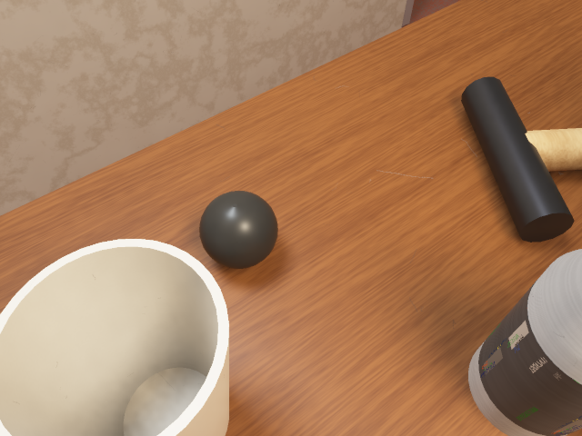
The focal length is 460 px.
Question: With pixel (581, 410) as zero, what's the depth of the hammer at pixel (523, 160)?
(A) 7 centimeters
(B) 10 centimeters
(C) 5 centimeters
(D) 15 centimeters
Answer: B

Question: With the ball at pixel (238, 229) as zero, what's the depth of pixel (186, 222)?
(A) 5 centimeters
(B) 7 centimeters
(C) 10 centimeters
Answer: A

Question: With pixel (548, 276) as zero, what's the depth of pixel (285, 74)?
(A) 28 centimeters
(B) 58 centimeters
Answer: B

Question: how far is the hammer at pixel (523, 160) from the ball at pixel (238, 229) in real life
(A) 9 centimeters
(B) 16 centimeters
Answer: B

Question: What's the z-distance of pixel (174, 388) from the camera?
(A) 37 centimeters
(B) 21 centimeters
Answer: B

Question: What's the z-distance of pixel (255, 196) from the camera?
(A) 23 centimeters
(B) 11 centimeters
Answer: A

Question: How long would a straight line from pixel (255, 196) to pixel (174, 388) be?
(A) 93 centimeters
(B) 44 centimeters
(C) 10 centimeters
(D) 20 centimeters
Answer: C

